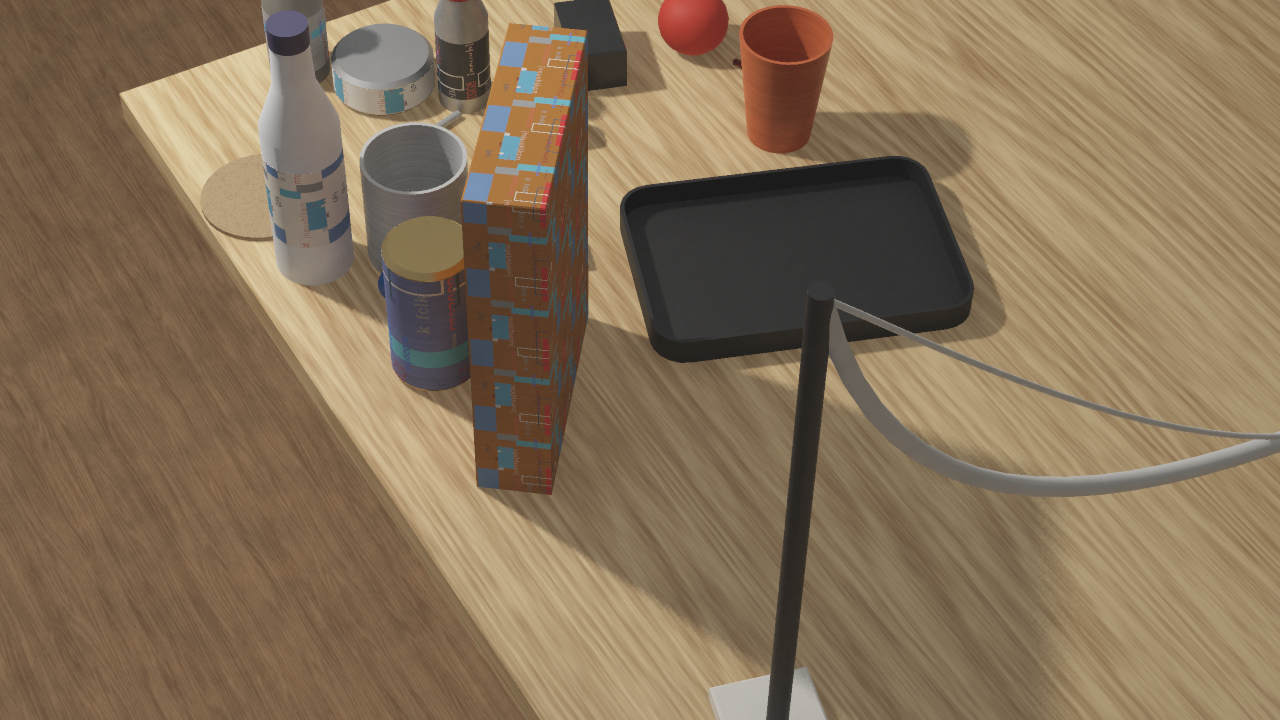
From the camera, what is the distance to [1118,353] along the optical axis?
1743 millimetres

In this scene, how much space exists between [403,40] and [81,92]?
1485 millimetres

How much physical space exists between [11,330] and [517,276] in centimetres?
164.9

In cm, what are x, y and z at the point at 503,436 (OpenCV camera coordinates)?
(-9.4, 5.3, 160.0)

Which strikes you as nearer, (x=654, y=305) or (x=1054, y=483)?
(x=1054, y=483)

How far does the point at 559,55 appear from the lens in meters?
1.539

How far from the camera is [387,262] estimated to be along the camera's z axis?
5.342 ft

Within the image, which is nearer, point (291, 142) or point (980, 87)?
point (291, 142)

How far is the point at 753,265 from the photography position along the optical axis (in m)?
1.798

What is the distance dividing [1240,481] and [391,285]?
62.2cm

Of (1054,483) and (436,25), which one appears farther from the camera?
(436,25)

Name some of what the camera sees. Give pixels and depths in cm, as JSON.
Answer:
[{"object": "box", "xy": [527, 256], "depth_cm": 146.9}, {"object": "cup", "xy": [783, 74], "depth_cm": 181.8}]

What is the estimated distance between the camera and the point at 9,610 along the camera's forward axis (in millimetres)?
2661

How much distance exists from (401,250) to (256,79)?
38.3cm

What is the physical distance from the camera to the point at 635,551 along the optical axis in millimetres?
1607

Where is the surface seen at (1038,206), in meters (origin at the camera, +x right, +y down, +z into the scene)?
(0.319, -0.123, 1.853)

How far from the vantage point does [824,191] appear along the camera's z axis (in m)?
1.857

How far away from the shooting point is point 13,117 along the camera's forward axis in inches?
127.77
